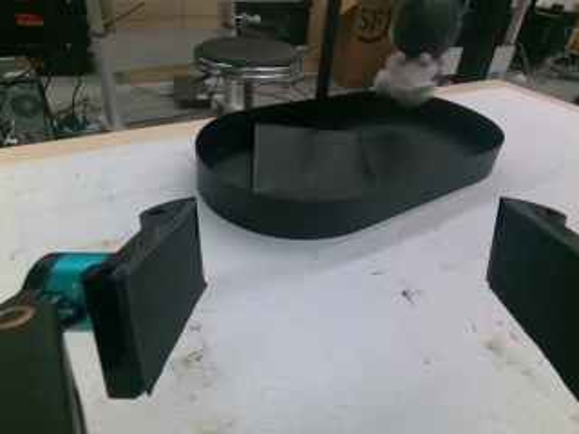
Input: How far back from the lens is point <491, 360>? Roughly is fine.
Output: I'd say 19 cm.
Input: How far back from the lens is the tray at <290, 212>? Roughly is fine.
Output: I'd say 24 cm.
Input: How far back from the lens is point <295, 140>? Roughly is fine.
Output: I'd say 33 cm.
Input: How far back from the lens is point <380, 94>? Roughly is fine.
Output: I'd say 42 cm.
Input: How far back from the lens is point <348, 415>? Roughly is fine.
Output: I'd say 16 cm.
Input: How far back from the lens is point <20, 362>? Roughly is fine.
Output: I'd say 5 cm.
